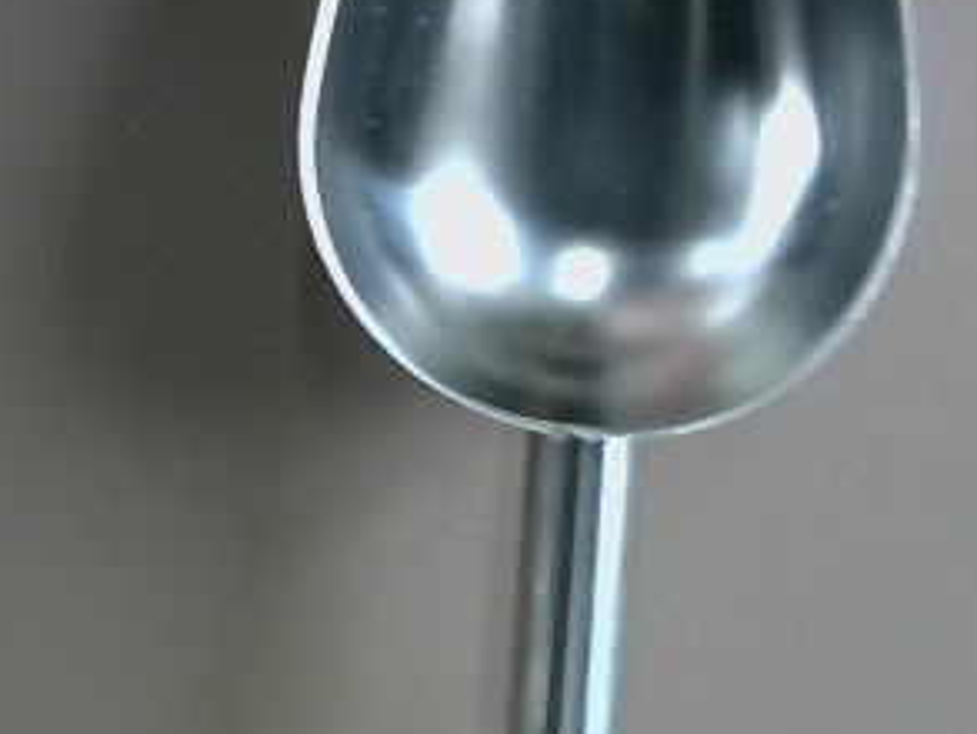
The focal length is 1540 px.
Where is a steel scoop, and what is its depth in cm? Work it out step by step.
Position in the image: (615, 48)
Edge pixels: (315, 242), (835, 346)
Apparent span = √((835 - 315)² + (346 - 242)²) = 530 px
Real span ≈ 8.5 cm
Distance = focal length · real span / apparent span = 1540 · 8.5 / 530 = 24.7 cm
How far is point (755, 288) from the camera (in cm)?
26.5
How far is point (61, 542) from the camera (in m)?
0.30
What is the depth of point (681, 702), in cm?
30.4
